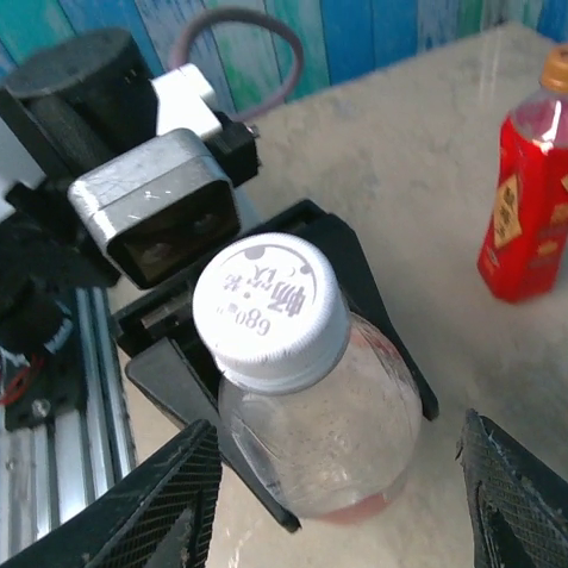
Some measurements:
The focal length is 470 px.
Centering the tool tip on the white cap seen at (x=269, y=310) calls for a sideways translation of 1.4 centimeters left.
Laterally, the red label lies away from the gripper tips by 13.9 centimeters right.
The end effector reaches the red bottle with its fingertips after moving 13.7 centimeters right, 1.7 centimeters up and 23.8 centimeters forward.
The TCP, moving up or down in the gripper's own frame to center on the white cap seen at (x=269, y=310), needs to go 2.7 centimeters up.
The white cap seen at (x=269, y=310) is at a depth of 9.0 centimeters.
